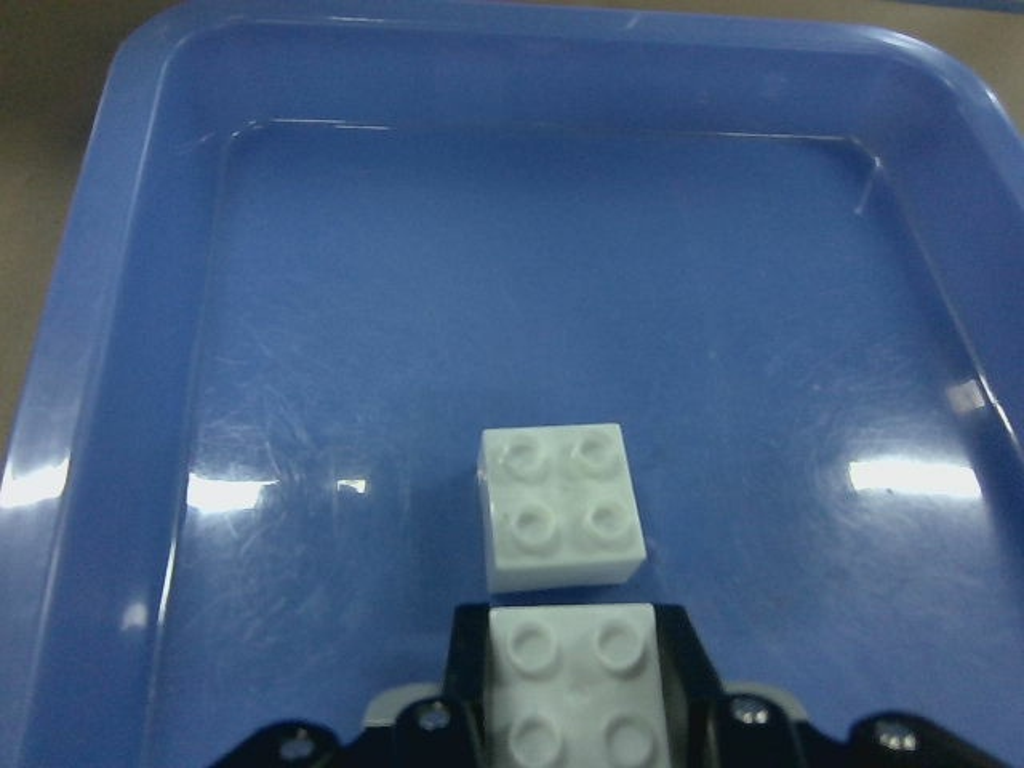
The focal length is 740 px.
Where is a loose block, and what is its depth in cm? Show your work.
Pixel: (562, 504)
Endpoints: (555, 425), (568, 587)
Span in pixels = √((568 - 555)² + (587 - 425)²) = 163 px
Physical span ≈ 3.6 cm
Distance = focal length × physical span / span in pixels = 740 × 3.6 / 163 = 16.3 cm
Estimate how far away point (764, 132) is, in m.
0.257
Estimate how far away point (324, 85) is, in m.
0.228
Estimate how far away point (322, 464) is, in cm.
18.0
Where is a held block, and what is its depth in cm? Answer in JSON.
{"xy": [572, 690], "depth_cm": 14.3}
